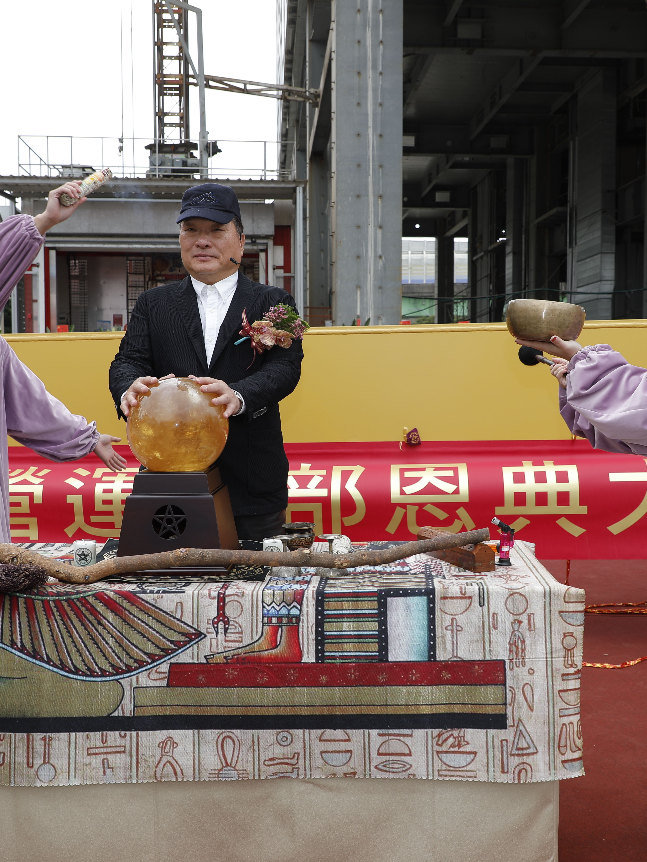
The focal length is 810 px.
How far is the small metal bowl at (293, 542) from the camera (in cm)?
212.9
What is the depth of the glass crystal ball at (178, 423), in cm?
191.0
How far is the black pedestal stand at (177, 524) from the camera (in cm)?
189.3
